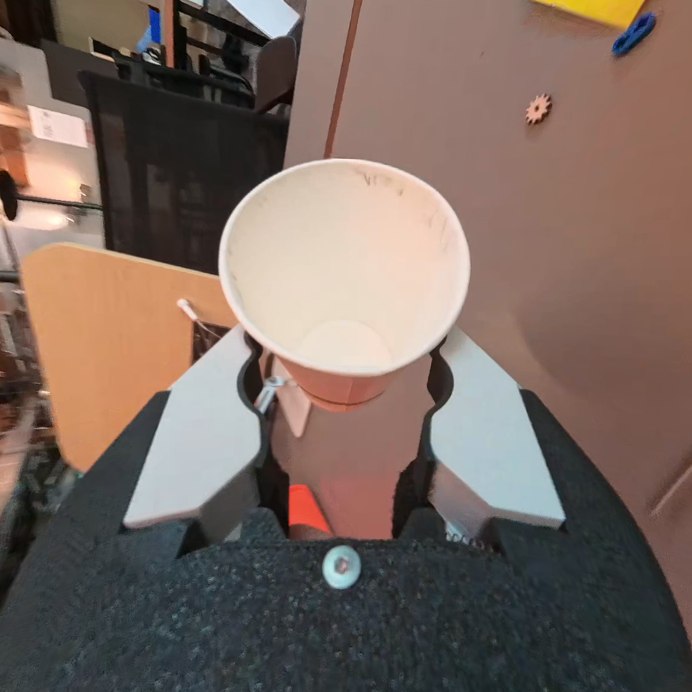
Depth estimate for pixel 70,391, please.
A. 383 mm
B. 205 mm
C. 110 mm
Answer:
A
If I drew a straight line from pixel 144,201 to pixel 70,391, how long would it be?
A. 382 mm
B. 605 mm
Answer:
B
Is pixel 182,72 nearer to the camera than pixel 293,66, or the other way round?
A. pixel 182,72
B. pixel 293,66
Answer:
B
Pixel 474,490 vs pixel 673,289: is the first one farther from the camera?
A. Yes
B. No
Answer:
B
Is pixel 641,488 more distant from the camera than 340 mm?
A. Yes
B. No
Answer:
B
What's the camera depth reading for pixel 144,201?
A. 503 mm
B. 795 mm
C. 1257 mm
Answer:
B
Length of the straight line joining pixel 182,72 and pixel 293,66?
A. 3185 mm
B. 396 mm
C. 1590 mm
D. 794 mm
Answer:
C
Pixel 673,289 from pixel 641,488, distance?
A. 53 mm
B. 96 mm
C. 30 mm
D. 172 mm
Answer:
B
